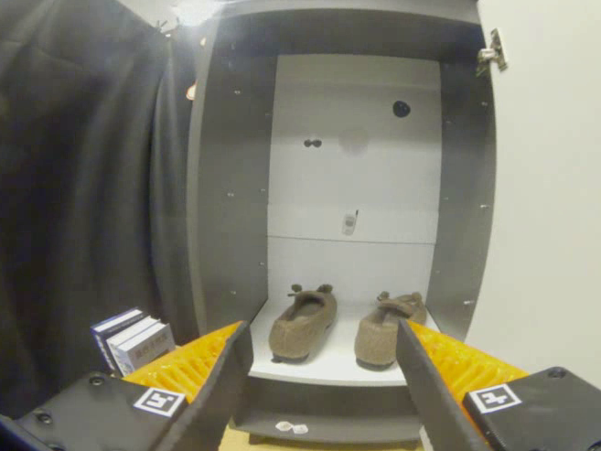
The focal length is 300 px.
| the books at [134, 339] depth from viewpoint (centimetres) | 51.2 |
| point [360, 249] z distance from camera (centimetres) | 59.8 |
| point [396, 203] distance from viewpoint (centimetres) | 57.1 |
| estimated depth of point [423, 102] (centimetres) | 52.8 |
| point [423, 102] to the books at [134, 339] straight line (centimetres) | 82.5 |
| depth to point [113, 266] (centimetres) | 83.9 |
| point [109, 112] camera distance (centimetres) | 73.3 |
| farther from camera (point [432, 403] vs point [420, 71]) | point [420, 71] |
